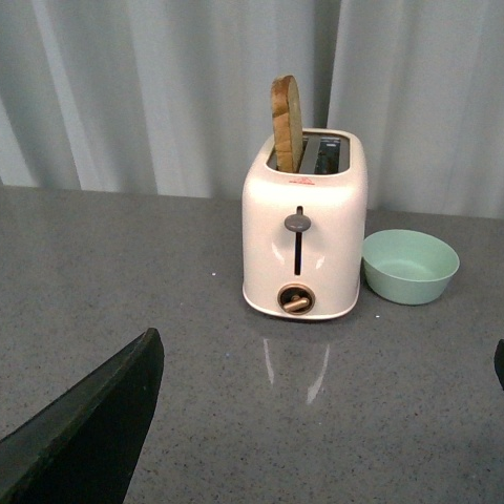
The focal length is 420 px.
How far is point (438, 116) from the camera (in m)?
0.628
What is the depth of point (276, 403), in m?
0.377
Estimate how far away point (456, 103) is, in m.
0.612
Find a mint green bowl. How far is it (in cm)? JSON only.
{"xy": [411, 267], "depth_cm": 56.5}
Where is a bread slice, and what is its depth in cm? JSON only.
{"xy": [287, 120], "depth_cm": 41.2}
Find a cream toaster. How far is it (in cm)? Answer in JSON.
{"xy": [303, 217], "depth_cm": 37.4}
